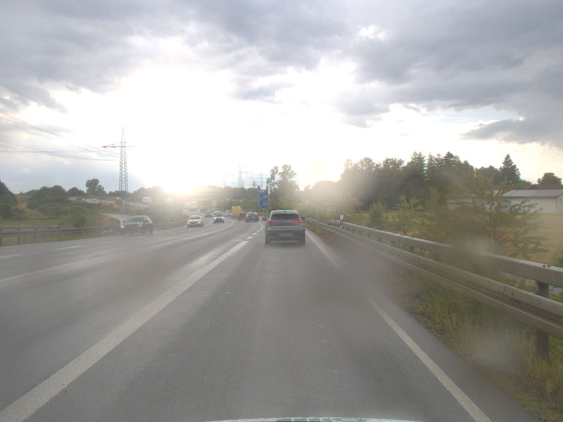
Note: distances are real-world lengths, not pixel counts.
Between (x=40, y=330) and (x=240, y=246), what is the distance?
681 inches

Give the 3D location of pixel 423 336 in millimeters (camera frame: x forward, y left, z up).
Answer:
(6784, -1706, -1432)

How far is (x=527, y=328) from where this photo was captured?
6414mm

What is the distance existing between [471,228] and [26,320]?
2841 cm

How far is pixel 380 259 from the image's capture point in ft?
44.4

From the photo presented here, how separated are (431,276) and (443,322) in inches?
57.0

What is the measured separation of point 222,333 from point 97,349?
1.52 m

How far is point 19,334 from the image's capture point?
6.96 metres

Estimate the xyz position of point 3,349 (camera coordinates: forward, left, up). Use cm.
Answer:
(612, 296, -141)

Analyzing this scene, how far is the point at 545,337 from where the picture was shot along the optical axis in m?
5.90

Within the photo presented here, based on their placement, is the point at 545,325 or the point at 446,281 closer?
the point at 545,325

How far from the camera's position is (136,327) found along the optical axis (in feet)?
24.1

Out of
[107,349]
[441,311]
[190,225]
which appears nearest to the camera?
[107,349]

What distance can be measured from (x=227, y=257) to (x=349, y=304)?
31.7ft

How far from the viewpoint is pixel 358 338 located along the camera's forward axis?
6.70 meters

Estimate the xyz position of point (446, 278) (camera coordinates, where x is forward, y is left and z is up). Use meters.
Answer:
(8.35, -2.44, -0.95)

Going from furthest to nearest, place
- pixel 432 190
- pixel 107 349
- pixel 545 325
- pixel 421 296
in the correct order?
pixel 432 190 → pixel 421 296 → pixel 107 349 → pixel 545 325

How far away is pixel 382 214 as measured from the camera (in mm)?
62448

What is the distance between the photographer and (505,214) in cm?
3040

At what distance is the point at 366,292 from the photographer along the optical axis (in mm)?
10323

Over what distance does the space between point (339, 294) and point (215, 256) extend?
961cm

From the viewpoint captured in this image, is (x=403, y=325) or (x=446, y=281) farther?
(x=446, y=281)

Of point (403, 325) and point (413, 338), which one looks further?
point (403, 325)
